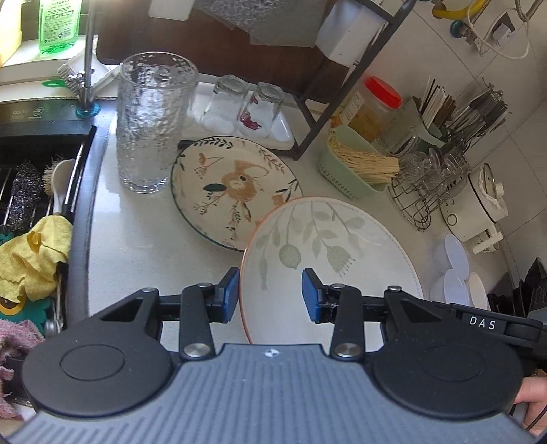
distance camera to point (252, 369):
0.05 meters.
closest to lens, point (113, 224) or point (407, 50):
Point (113, 224).
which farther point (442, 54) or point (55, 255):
Point (442, 54).
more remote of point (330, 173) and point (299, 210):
Point (330, 173).
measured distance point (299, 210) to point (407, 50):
0.51 meters.
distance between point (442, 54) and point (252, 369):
0.71 meters.
